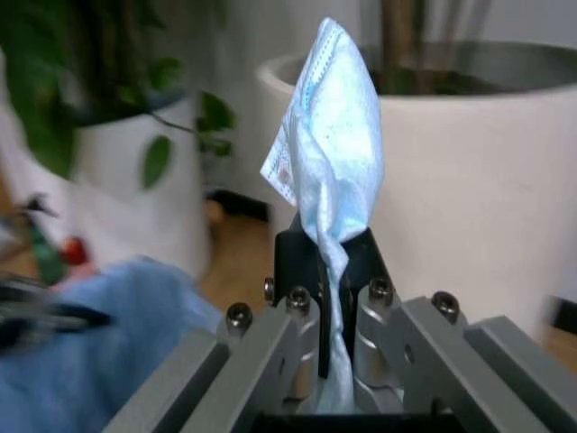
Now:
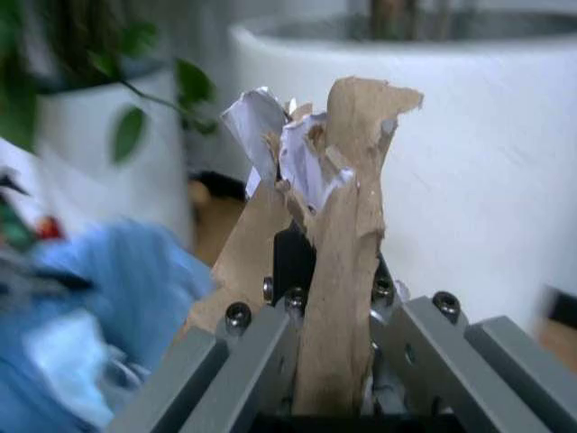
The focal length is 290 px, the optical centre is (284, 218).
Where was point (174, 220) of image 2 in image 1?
[193, 239]
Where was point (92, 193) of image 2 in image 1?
[119, 215]
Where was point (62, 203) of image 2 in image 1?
[91, 225]
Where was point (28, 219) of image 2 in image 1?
[56, 240]
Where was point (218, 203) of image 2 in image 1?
[232, 220]
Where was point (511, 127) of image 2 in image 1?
[509, 163]
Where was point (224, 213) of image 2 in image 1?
[238, 230]
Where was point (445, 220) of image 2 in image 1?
[455, 241]
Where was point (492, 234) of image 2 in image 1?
[496, 252]
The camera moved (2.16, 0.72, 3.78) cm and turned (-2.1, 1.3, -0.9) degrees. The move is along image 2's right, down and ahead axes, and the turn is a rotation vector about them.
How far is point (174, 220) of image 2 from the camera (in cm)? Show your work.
Match in image 1: (193, 239)
Lens distortion: small
With the camera's turn undone = (193, 239) rotated by (2.1, -1.3, 0.9) degrees = (186, 227)
Disparity in x = 186 - 174 = 12 px
Pixels from centre = 186 - 284 = -98 px
Depth = (focal length · move right - pixels from centre · move ahead) / disparity = (290 · 2.16 - (-98) · 3.78) / 12 = (626.4 - (-370.44)) / 12 = 996.84 / 12 = 83.1 cm
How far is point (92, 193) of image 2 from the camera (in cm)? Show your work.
Match in image 1: (119, 215)
Lens distortion: small, but non-square pixels can throw off triangulation
Estimated depth ≈ 69.0 cm
